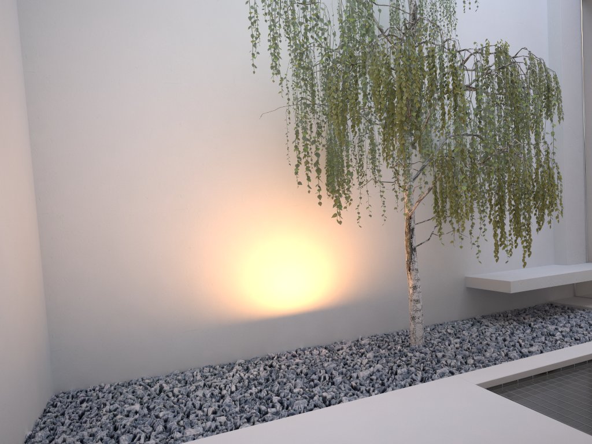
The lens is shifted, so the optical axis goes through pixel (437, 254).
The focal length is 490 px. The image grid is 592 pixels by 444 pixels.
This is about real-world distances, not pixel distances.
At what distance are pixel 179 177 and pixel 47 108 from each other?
2.73 ft

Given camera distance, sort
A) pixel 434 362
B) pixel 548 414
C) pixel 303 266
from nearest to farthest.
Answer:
pixel 548 414
pixel 434 362
pixel 303 266

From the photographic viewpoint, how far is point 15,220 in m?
2.56

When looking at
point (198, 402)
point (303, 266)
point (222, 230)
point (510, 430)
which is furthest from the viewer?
point (303, 266)

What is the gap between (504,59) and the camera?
10.6ft

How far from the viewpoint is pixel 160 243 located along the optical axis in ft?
11.1

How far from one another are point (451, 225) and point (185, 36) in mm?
2498

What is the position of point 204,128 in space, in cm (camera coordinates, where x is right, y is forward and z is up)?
(-167, 351, 91)

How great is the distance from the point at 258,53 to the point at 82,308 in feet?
6.56

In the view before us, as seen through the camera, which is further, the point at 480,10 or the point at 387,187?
the point at 480,10

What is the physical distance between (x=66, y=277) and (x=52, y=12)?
167 cm

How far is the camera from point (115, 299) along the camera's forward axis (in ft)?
10.7

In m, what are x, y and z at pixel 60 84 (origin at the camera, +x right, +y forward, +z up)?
(-2.38, 3.09, 1.09)

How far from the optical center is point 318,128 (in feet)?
11.9

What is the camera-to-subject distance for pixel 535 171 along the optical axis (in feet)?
10.9

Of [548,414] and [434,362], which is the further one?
[434,362]

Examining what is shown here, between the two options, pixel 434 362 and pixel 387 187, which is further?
pixel 387 187

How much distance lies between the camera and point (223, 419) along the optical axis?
2470 millimetres

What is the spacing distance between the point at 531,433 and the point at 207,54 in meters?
3.36

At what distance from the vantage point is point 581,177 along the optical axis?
5178 millimetres

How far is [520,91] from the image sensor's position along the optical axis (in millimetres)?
3155

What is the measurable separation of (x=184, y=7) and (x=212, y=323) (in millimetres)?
2255

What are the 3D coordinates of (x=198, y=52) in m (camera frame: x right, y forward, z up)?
(-1.70, 3.48, 1.45)
